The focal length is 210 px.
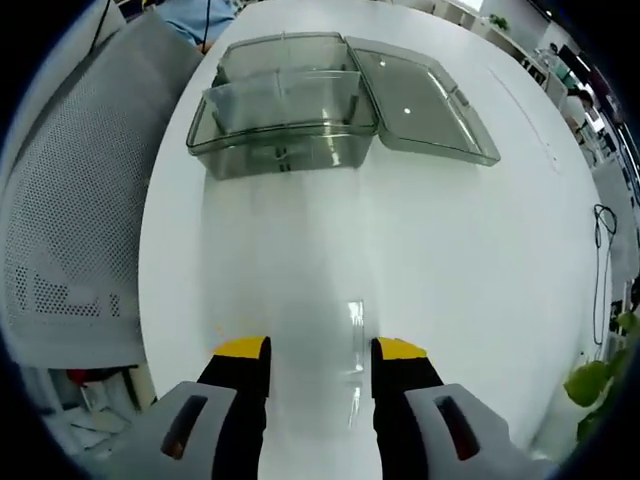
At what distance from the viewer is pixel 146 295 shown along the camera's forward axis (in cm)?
12.1

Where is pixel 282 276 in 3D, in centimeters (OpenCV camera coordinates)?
(-2.3, 1.9, 12.8)

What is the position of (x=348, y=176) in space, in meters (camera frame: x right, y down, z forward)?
(0.020, -0.048, 0.144)

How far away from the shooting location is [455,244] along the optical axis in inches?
5.27

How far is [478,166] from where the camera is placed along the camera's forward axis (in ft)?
0.494

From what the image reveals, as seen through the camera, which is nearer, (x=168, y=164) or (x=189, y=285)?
(x=189, y=285)

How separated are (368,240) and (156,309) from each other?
164 mm

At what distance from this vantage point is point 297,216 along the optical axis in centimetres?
13.6

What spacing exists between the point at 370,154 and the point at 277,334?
0.143 m

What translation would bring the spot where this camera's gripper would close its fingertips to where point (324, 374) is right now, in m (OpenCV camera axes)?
(-0.002, 0.019, -0.011)

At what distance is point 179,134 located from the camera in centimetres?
15.5

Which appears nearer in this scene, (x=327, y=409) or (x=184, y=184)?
(x=327, y=409)

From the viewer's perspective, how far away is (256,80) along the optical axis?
4.09 inches

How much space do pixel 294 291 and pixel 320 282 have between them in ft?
0.055

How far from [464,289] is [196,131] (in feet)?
0.696

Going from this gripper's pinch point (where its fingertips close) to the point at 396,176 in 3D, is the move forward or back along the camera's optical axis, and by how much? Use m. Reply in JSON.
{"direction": "forward", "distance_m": 0.019}

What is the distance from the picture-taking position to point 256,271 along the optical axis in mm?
128

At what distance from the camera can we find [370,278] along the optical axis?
0.420ft

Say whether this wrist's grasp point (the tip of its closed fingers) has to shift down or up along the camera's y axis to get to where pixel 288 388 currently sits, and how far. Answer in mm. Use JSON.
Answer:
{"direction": "down", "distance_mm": 30}

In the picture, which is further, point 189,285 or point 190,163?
point 190,163

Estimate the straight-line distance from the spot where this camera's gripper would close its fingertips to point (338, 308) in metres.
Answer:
0.024

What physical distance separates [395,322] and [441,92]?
214 mm

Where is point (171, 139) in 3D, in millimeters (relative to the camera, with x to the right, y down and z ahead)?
(-149, -106, 154)

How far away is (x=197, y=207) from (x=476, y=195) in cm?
22.8

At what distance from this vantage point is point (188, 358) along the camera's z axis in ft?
0.371
